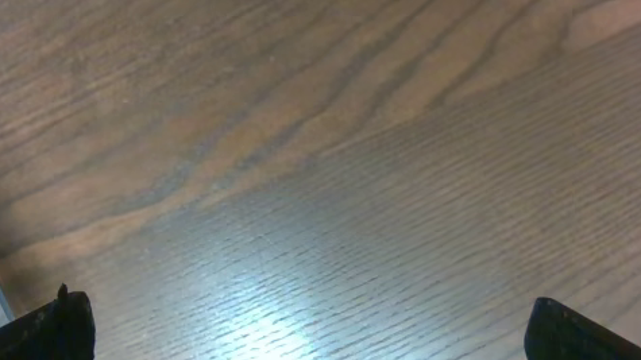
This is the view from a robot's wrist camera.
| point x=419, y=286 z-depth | 10.3 in |
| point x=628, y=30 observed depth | 9.4 in |
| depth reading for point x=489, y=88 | 9.6 in |
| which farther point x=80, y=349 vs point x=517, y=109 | Point x=517, y=109 |
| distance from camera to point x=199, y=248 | 10.1 in |
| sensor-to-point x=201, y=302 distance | 10.3 in |
